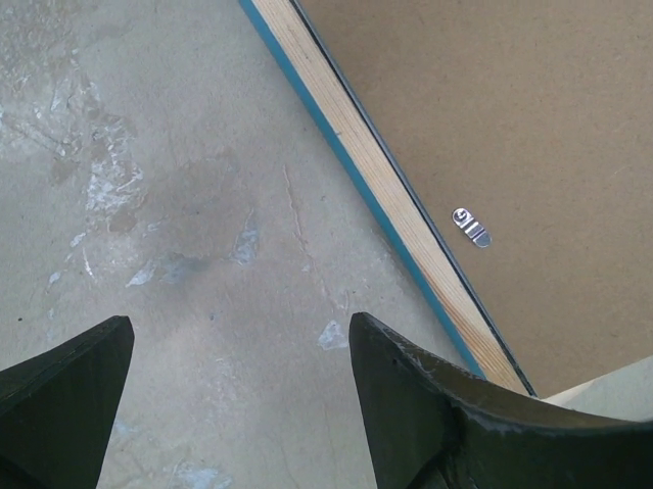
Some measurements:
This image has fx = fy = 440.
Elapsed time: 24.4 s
### Tool tip moves 20 cm along its heading. Still short of the small metal turn clip at pixel (470,227) afterwards?
No.

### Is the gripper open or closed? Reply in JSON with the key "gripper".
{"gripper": "open"}

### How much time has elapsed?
The elapsed time is 24.4 s.

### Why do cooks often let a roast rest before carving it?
Resting helps the meat hold on to more of its juices when it is cut.

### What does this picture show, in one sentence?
It shows a gripper's dark fingers above a scuffed grey surface, next to a brown board with a wood and blue edge and a small metal clip on it.

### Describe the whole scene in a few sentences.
Two dark gripper fingers reach in from the bottom of the view over a worn grey concrete-like surface with shiny, peeling patches. To the right is a flat brown board bordered by a wooden strip with a blue outer edge. A small shiny metal clip lies on the board.

